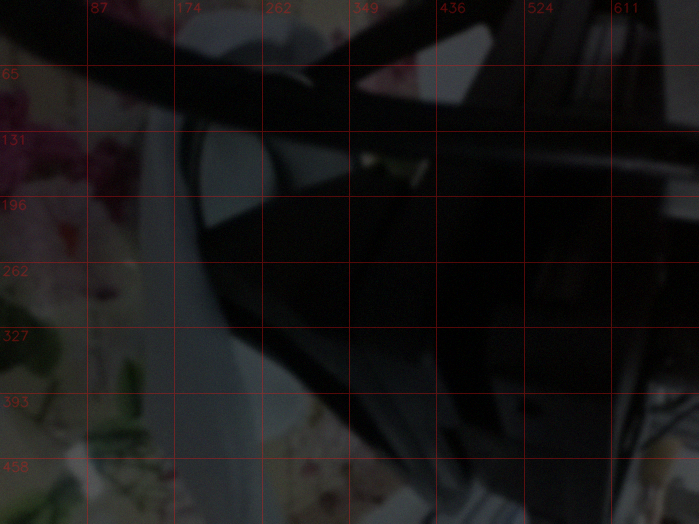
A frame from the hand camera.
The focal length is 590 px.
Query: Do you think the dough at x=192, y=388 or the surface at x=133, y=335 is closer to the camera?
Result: the dough at x=192, y=388
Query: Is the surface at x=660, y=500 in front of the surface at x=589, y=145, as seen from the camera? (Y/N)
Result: N
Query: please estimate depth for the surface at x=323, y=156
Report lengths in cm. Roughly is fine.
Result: 17 cm
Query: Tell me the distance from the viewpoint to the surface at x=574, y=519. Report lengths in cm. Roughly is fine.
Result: 8 cm
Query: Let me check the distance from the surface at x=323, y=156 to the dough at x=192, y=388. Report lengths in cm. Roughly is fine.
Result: 9 cm
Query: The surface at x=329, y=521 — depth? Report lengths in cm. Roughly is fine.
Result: 22 cm
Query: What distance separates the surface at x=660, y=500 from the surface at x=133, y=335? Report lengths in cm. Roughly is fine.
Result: 82 cm
